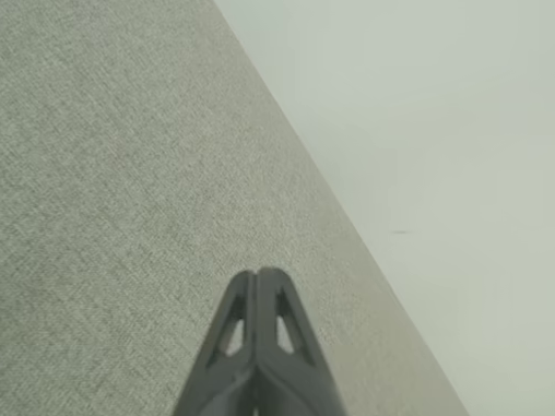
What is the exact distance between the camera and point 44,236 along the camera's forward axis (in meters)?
0.186

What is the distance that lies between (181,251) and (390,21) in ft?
1.433

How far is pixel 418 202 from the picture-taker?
0.673 metres

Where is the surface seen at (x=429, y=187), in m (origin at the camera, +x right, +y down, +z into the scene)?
(0.186, -0.024, 0.663)

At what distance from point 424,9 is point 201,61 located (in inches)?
11.72

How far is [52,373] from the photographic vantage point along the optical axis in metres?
0.166

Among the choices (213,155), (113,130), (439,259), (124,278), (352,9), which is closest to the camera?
(124,278)

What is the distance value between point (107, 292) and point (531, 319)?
2.214 feet

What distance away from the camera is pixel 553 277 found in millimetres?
692

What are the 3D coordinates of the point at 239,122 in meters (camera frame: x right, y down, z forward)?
(-0.028, -0.063, 0.406)

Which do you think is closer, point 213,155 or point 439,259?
point 213,155

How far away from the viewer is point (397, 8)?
0.586 metres

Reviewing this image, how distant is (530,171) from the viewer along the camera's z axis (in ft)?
2.099

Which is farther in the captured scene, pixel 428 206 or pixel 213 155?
pixel 428 206

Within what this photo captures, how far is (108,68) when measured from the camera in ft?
0.906

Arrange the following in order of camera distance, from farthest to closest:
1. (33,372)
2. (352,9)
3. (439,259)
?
(439,259) > (352,9) > (33,372)

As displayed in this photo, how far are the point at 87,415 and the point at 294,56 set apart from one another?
514 millimetres

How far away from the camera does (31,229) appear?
183 mm

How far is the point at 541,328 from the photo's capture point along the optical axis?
2.376ft

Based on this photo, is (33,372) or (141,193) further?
(141,193)

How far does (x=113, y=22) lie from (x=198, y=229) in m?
0.130

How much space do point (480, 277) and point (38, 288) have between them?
0.639 meters

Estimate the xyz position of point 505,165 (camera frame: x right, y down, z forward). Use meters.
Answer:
(0.267, -0.049, 0.642)
